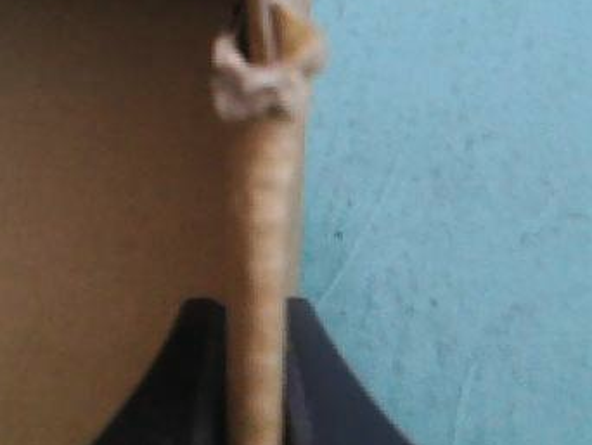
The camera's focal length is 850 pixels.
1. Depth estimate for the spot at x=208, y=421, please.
89 mm
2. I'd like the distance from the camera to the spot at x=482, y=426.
229 mm
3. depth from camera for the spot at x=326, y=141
244 mm
